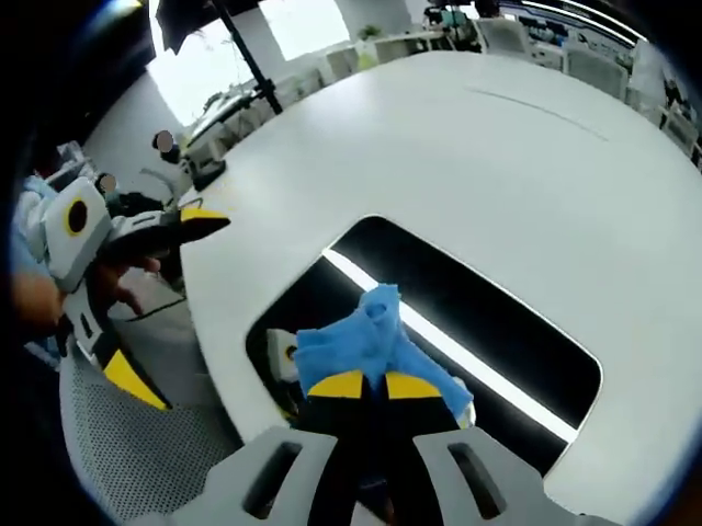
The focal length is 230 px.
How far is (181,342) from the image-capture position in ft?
0.590

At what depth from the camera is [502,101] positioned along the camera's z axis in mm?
271

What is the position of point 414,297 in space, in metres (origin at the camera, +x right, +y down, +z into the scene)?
(0.035, 0.020, 0.149)

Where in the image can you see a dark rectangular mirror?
(483, 313)

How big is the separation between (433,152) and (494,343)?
208mm

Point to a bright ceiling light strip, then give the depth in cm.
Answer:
[461,356], 12.1 cm

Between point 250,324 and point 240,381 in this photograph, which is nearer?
point 240,381

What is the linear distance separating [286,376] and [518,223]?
0.706 feet

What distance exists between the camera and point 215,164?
42.5 cm

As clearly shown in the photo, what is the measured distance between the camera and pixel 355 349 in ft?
0.381

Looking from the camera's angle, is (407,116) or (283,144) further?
(283,144)

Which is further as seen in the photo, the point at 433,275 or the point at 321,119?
the point at 321,119

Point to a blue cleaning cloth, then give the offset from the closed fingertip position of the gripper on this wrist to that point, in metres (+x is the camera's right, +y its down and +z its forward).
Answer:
(368,340), offset (-0.008, -0.018, -0.013)

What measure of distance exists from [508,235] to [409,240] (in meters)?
0.081

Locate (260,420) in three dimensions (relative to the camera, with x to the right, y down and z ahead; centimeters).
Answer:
(-7.7, 11.7, 13.6)

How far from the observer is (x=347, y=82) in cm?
54.7

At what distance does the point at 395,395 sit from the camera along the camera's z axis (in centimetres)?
8.2

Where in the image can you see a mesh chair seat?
(131, 437)

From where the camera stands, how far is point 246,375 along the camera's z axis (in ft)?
0.523

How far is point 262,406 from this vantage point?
14.2cm

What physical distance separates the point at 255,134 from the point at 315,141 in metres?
0.323
